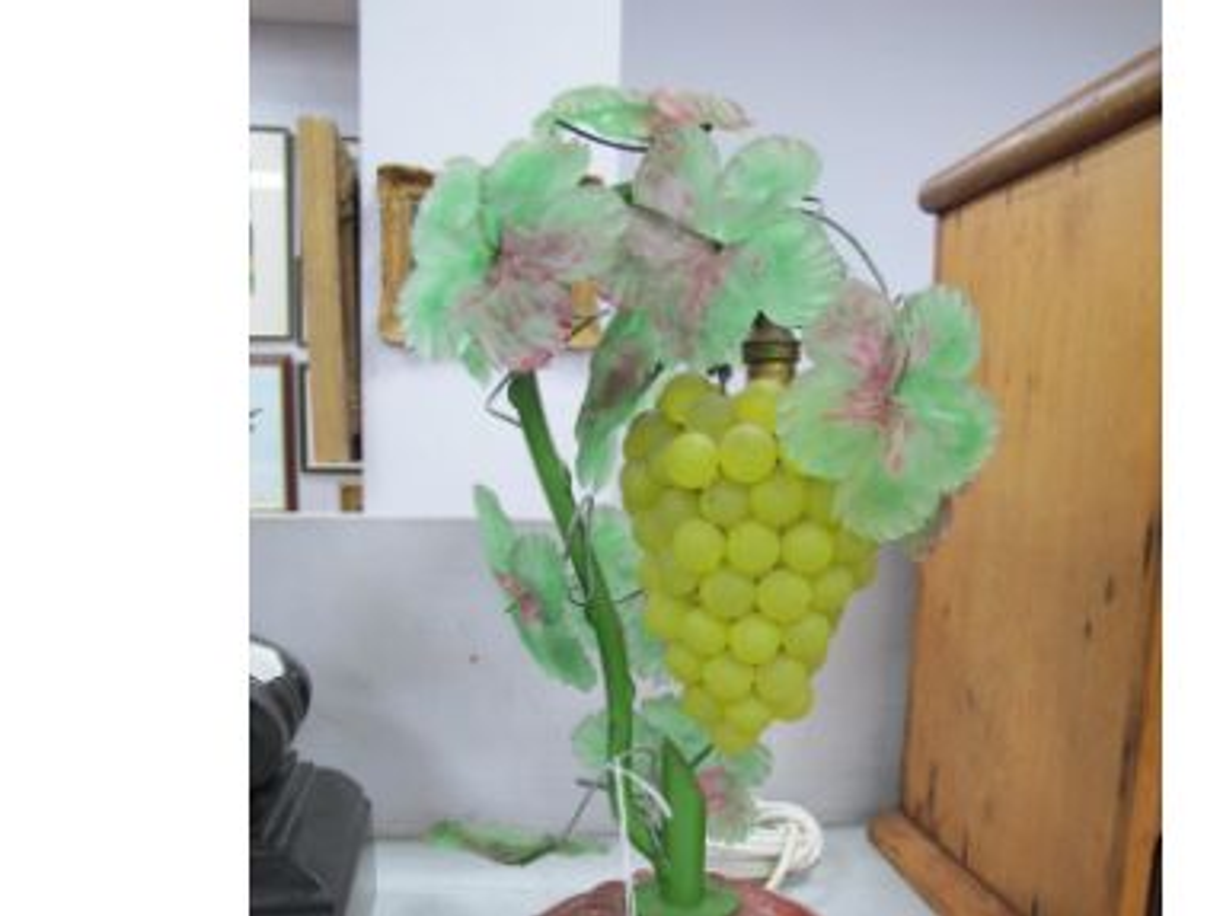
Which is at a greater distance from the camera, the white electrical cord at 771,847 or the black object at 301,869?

the white electrical cord

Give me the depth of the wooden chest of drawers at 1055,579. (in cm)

67.5 cm

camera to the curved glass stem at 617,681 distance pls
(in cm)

60.7 cm

